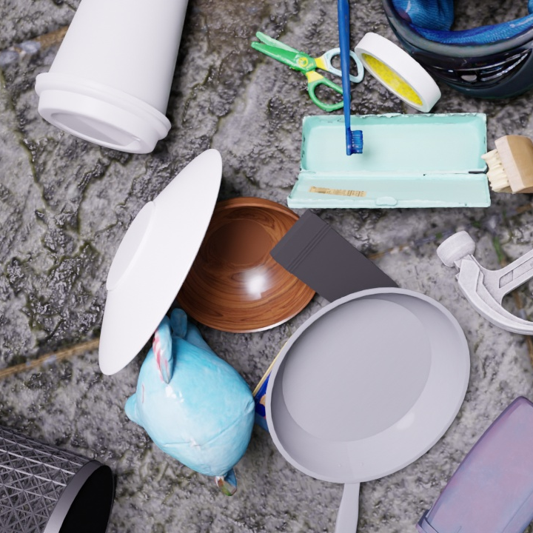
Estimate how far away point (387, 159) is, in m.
0.63
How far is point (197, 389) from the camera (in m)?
0.57
